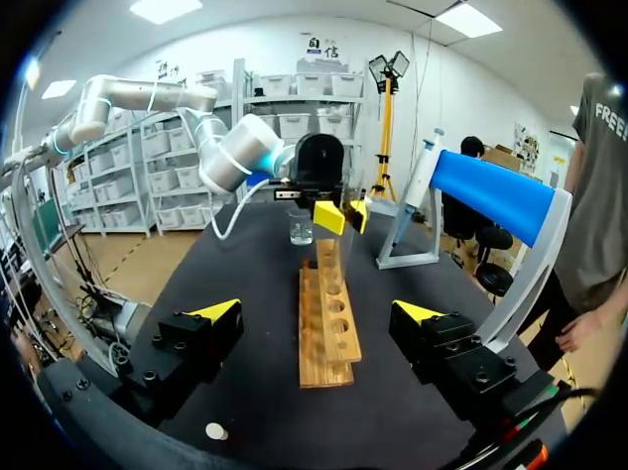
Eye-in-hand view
Query: Who is nearer to the camera, the point at (296, 96) or the point at (386, 158)?
Result: the point at (296, 96)
Query: How far is the point at (486, 208) from me, looking through this camera? Round it.
Result: Approximately 0.2 meters.
Query: How far does the camera sit from the point at (267, 302)? Round it.
Result: It's about 0.4 meters away.
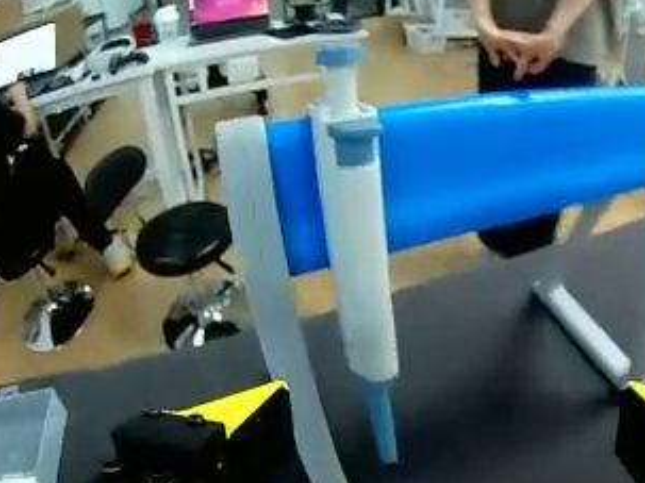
Query: Who is nearer to the camera, the point at (124, 24) or the blue-topped stand at pixel (497, 158)?
Result: the blue-topped stand at pixel (497, 158)
Query: How far is the blue-and-white pipette at pixel (354, 256) from me, looking through this camera? Round it.
Result: Approximately 0.2 meters.
Query: How far does the camera sit from the point at (169, 203)? Round it.
Result: It's about 1.8 meters away.
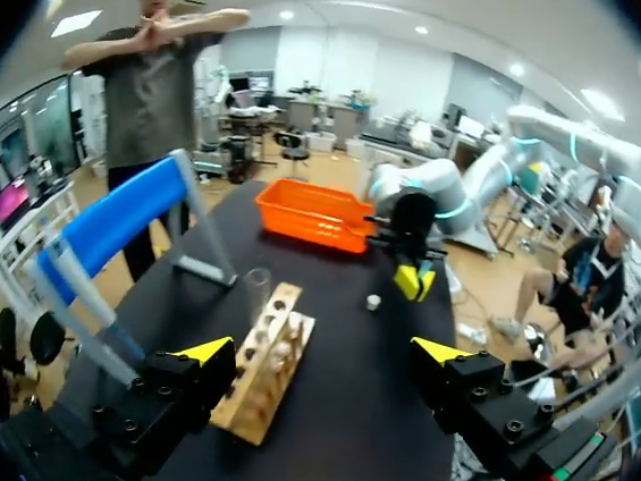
Query: Who is nearer to the camera, the point at (210, 169) or the point at (506, 293)?
Result: the point at (506, 293)
Query: How far is the point at (419, 85) from me, looking through this camera? Round it.
Result: Approximately 3.9 meters.
Query: How far does the camera sit from the point at (250, 158)? Round it.
Result: It's about 2.8 meters away.
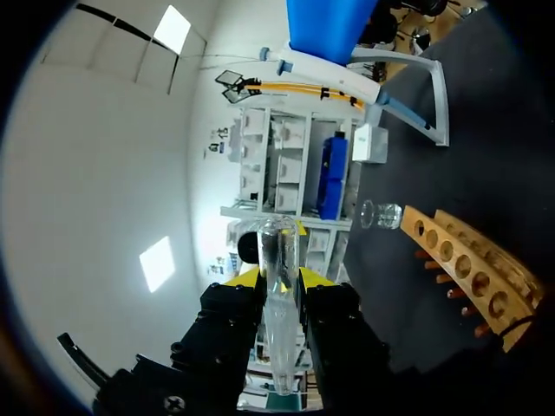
Query: Who is nearer to the camera, the point at (410, 85) or the point at (146, 216)?
Result: the point at (410, 85)
Query: How far is the point at (341, 136) from me, looking through this camera? Round it.
Result: Approximately 1.8 meters.
Query: How far does the camera sit from the point at (203, 255)? Round it.
Result: It's about 2.9 meters away.
